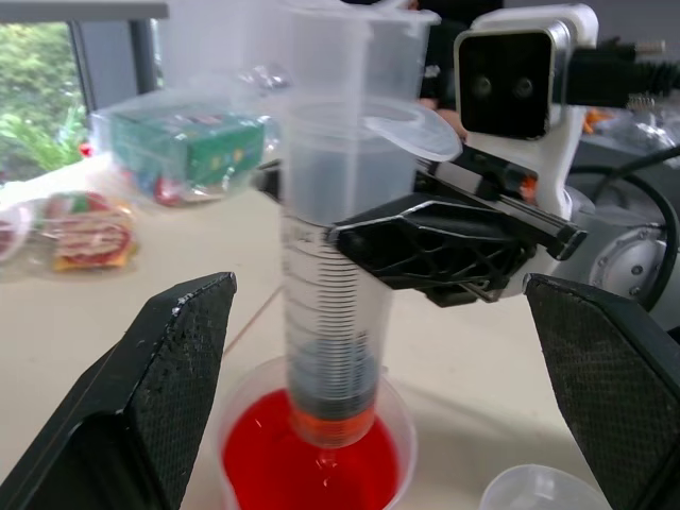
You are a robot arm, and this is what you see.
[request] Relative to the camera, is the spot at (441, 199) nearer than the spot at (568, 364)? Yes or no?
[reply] no
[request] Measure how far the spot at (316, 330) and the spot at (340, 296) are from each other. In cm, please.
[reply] 1.9 cm
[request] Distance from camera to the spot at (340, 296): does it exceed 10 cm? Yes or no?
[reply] yes
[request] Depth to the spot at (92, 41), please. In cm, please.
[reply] 78.9 cm
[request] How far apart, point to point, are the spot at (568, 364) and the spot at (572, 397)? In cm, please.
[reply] 0.6 cm
